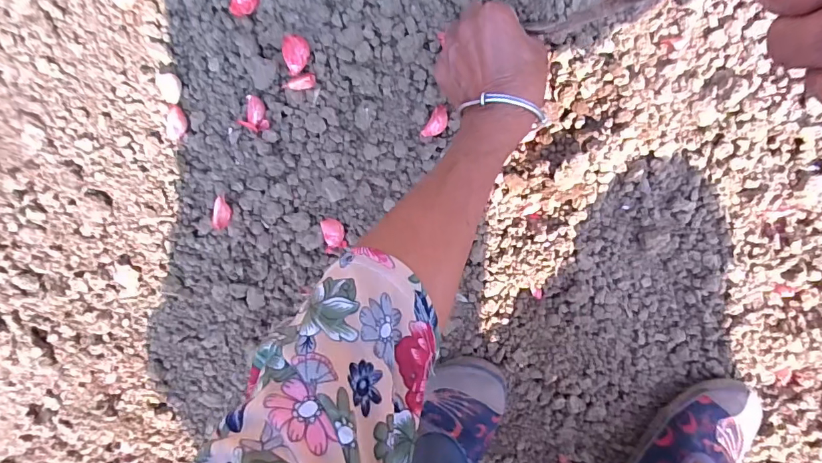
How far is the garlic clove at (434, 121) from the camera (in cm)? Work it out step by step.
Edge pixels: (443, 104), (425, 137)
Actual size ≈ 3.4 cm
Apparent size = √((443 - 425)² + (137 - 104)²) = 38 px
Focal length ≈ 460 px
Distance = focal length × actual size / apparent size = 460 × 3.4 / 38 = 41.2 cm
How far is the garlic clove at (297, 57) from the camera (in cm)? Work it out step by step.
Edge pixels: (294, 34), (294, 75)
Actual size ≈ 3.7 cm
Apparent size = 75 - 34 = 41 px
Distance = focal length × actual size / apparent size = 460 × 3.7 / 41 = 41.5 cm
